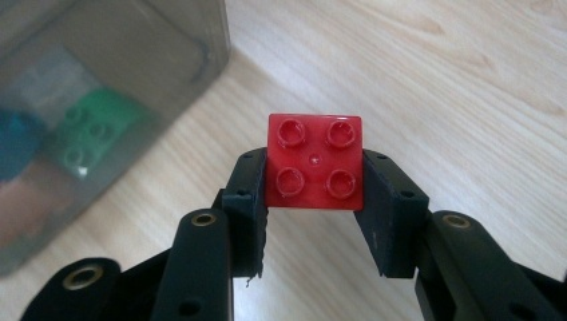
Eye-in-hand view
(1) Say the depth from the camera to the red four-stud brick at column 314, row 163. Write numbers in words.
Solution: Ninety-seven millimetres.
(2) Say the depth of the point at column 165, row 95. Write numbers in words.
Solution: One hundred seventy-eight millimetres.
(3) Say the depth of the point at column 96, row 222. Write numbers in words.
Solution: One hundred sixty millimetres.
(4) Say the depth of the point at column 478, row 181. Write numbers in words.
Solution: One hundred sixty-two millimetres.
